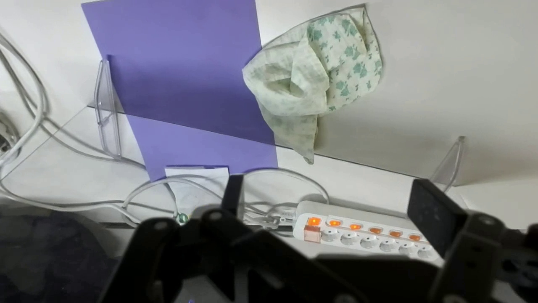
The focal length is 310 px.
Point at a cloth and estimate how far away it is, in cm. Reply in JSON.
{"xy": [316, 67], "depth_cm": 44.4}
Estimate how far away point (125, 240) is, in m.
0.75
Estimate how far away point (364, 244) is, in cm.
63.8
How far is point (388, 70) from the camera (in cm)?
48.5
